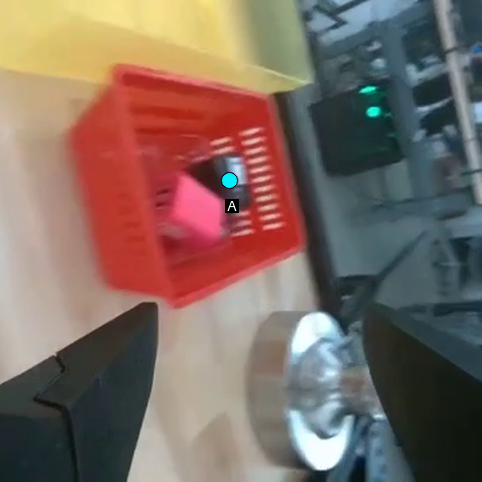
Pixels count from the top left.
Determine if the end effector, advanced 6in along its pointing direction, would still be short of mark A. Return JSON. {"estimate": true}
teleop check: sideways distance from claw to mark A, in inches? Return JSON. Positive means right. {"right_in": -0.2}
